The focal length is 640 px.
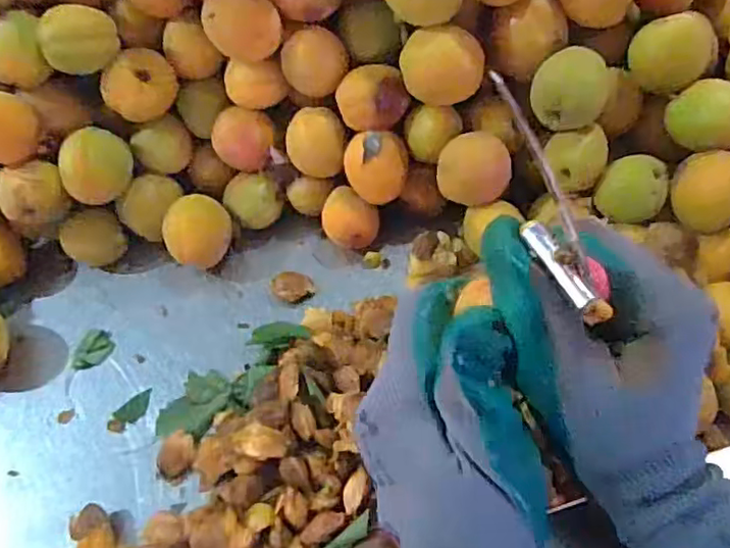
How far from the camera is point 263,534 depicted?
0.324 m

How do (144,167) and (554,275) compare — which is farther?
(144,167)

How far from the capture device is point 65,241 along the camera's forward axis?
17.67 inches

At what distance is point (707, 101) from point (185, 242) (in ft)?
1.057

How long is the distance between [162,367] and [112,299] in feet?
0.215

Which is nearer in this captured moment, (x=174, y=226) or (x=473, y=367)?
(x=473, y=367)

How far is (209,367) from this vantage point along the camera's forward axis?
41.0 cm

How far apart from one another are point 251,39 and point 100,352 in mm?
215

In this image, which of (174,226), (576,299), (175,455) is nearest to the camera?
(576,299)

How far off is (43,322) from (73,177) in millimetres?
102

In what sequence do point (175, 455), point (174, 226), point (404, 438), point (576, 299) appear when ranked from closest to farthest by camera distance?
point (576, 299), point (404, 438), point (175, 455), point (174, 226)

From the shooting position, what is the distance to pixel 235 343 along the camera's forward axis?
1.361 ft

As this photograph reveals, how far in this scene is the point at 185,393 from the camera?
403 millimetres

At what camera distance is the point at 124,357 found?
0.422m

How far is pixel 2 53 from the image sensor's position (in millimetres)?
409

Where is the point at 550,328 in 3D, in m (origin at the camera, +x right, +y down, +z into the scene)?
(0.062, 0.018, 0.206)

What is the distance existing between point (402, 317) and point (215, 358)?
19.7 cm

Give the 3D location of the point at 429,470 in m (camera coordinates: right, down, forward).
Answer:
(0.024, 0.069, 0.224)

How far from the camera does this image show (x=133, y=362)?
1.377 feet

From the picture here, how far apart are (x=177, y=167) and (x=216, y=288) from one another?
3.33 inches

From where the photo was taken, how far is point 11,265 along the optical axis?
44.9 centimetres

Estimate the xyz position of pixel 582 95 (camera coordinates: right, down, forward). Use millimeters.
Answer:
(127, -102, 360)

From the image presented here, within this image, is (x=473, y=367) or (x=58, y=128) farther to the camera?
(x=58, y=128)
